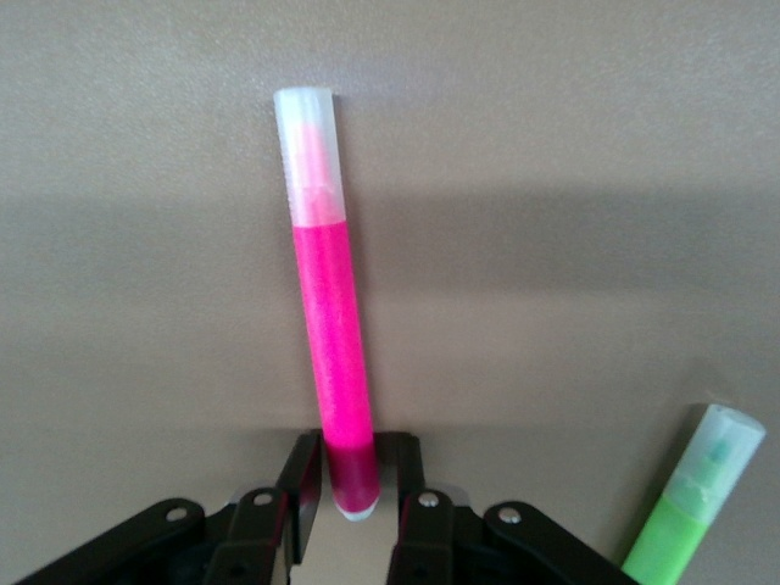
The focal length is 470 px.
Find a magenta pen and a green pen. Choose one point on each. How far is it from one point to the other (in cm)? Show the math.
Magenta pen: pixel (330, 305), depth ≈ 13.4 cm
Green pen: pixel (695, 511), depth ≈ 15.0 cm
Difference in the image plane ≈ 13.2 cm
Depth difference = 15.0 − 13.4 = 1.6 cm
Distance = √(difference in the image plane² + depth difference²) = √(13.2² + 1.6²) = 13.3 cm
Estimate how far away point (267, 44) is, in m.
0.127
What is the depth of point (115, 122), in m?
0.134
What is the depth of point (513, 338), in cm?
14.7
